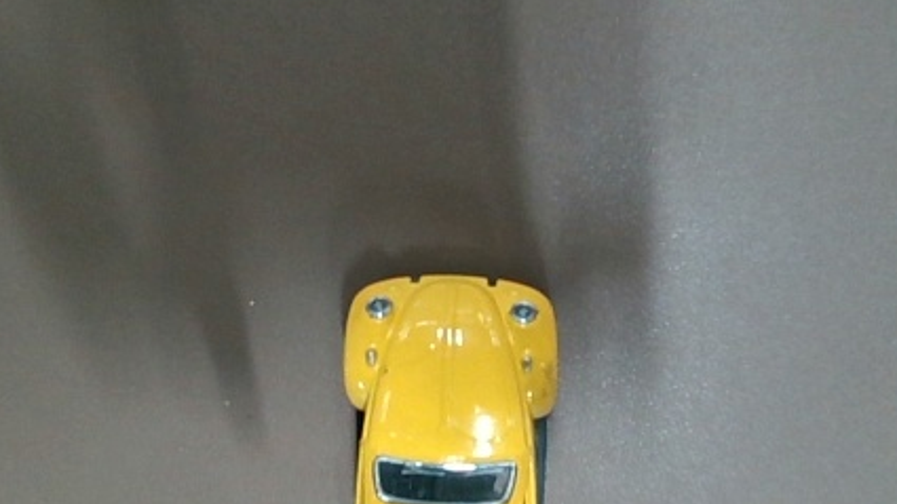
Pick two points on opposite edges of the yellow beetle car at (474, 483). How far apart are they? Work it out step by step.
Real size: about 3.7 cm
Edges: (357, 483), (541, 483)
Apparent size = 541 - 357 = 184 px
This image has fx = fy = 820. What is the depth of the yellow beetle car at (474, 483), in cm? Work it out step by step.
Distance = focal length * real size / apparent size = 820 * 3.7 / 184 = 16.5 cm
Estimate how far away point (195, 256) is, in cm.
18.5
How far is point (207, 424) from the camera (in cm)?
19.7
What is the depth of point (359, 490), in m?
0.166
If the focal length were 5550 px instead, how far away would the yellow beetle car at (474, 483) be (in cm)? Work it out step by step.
Distance = focal length * real size / apparent size = 5550 * 3.7 / 184 = 111.6 cm
